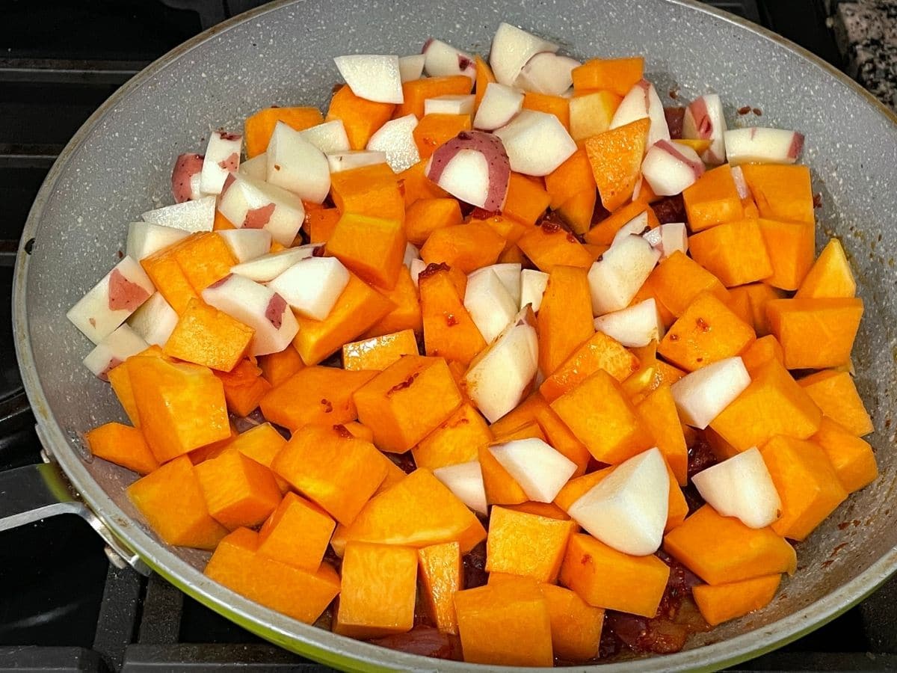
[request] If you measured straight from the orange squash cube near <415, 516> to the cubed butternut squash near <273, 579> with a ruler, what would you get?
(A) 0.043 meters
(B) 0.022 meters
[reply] A
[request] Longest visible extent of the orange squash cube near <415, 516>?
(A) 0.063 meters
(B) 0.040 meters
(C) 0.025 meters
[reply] B
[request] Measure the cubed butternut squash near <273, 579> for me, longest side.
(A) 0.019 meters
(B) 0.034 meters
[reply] B
